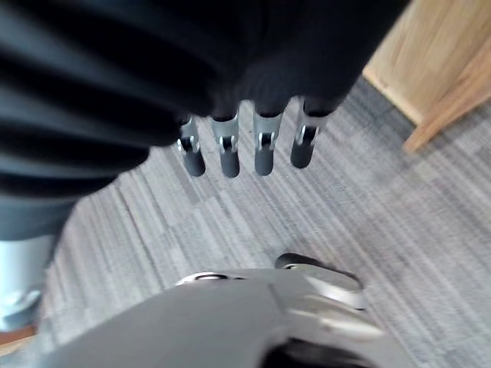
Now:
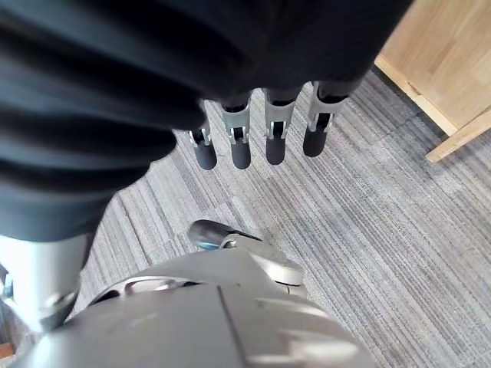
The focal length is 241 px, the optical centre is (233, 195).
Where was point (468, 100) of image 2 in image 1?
[427, 88]
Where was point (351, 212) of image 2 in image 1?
[330, 202]
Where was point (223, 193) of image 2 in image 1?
[212, 188]
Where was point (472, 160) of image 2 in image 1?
[450, 148]
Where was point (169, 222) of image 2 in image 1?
[164, 216]
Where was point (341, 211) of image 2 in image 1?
[321, 202]
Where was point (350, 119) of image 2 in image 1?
hidden
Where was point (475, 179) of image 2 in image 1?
[453, 167]
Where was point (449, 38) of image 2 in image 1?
[401, 30]
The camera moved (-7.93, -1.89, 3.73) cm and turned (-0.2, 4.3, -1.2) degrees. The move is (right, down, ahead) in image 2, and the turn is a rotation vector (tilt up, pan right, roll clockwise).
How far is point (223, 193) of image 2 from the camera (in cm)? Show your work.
Match in image 1: (212, 188)
Lens distortion: small
With the camera's turn undone = (212, 188) rotated by (0.2, -4.3, 1.2) degrees = (194, 186)
Parallax in x = 194 - 223 = -29 px
Pixels from centre = 194 - 233 = -39 px
Depth = (focal length * move right - pixels from centre * move ahead) / parallax = (241 * (-7.93) - (-39) * 3.73) / (-29) = (-1911.13 - (-145.47)) / (-29) = -1765.66 / (-29) = 60.9 cm
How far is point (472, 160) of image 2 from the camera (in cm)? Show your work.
Match in image 1: (450, 148)
Lens distortion: small
With the camera's turn undone = (450, 148) rotated by (0.2, -4.3, 1.2) degrees = (420, 154)
Parallax in x = 420 - 472 = -52 px
Pixels from centre = 420 - 233 = 187 px
Depth = (focal length * move right - pixels from centre * move ahead) / parallax = (241 * (-7.93) - 187 * 3.73) / (-52) = (-1911.13 - 697.51) / (-52) = -2608.64 / (-52) = 50.2 cm
